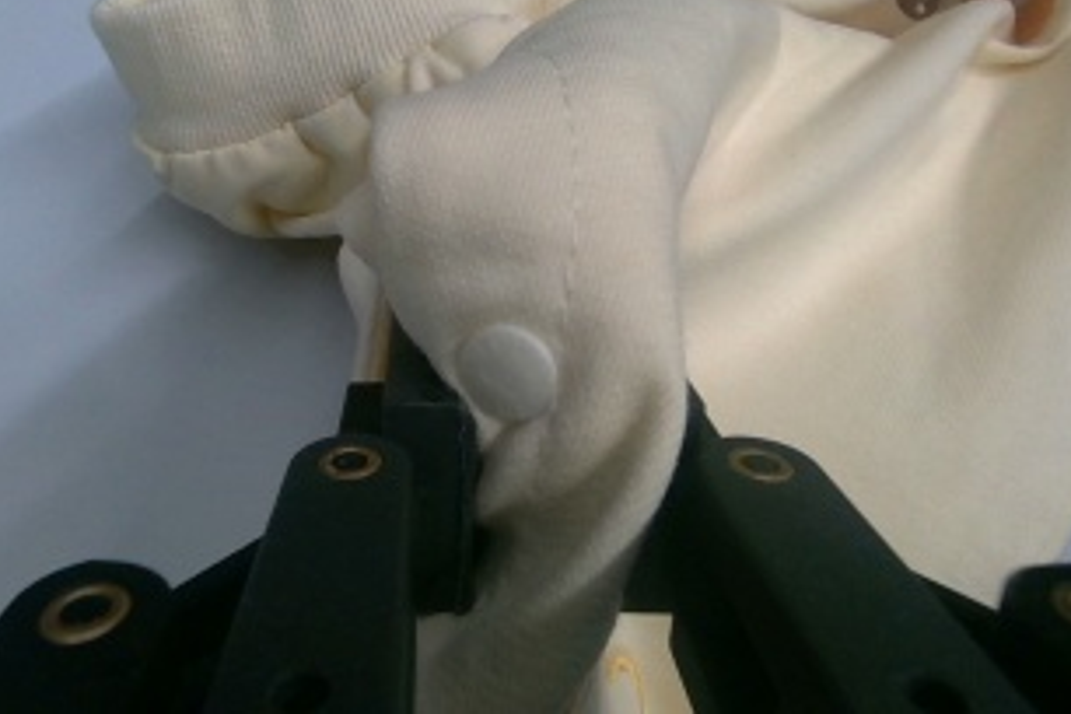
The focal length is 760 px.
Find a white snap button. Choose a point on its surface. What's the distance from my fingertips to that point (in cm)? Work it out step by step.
Where the fingertips would meet: pixel (506, 344), depth ≈ 11.4 cm
White snap button: pixel (509, 369), depth ≈ 7.8 cm
Ahead = object depth - fingertip depth = 7.8 - 11.4 = -3.6 cm
Right of the fingertips ≈ -0.3 cm
Down from the fingertips ≈ 0.0 cm
Straight-line distance = √(ahead² + right² + down²) = √((-3.6)² + (-0.3)² + 0.0²) = 3.6 cm
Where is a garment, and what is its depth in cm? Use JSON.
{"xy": [820, 225], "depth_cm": 12.8}
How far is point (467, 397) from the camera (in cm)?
8.2
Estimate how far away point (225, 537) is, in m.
0.163
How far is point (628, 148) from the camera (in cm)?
7.9
